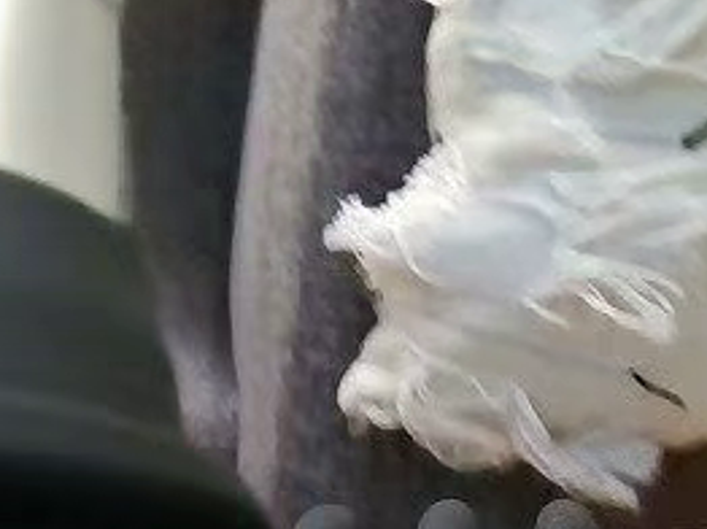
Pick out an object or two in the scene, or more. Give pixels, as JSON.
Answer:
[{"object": "grey sofa", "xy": [311, 163]}]

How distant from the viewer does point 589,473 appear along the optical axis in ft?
0.906

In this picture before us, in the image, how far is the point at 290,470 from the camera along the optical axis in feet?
1.108

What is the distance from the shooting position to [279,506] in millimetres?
340

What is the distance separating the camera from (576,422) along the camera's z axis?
0.885 ft

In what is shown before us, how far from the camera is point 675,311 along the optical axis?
242mm

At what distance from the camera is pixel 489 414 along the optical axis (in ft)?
0.905
